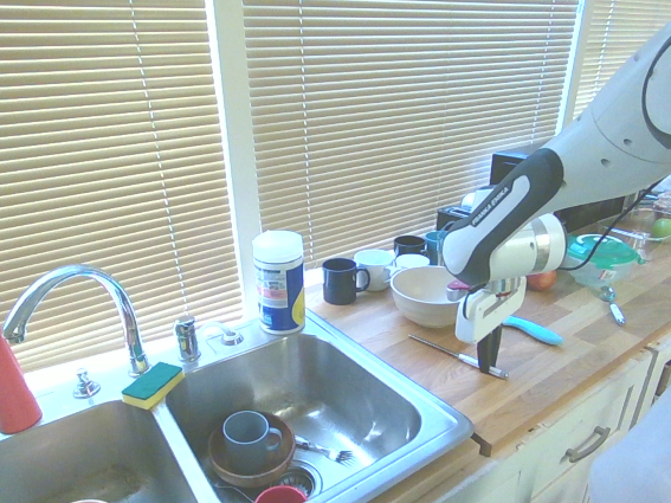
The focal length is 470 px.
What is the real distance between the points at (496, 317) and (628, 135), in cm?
43.3
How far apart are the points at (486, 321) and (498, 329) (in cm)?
7.8
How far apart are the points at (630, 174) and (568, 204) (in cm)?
6.7
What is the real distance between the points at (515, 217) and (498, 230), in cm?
3.2
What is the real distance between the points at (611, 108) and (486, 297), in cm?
39.0
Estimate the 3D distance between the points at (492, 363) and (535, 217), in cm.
40.4
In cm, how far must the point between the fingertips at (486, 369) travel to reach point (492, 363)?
1.7
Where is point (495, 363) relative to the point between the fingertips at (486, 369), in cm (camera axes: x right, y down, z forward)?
1.2, -1.3, -0.8
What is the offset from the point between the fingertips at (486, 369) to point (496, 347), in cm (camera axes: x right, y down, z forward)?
1.0, -4.6, -1.9
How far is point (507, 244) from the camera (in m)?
0.664
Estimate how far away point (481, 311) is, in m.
0.780
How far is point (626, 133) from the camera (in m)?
0.453
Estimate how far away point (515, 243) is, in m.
0.665
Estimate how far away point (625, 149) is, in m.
0.463
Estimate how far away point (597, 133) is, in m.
0.483
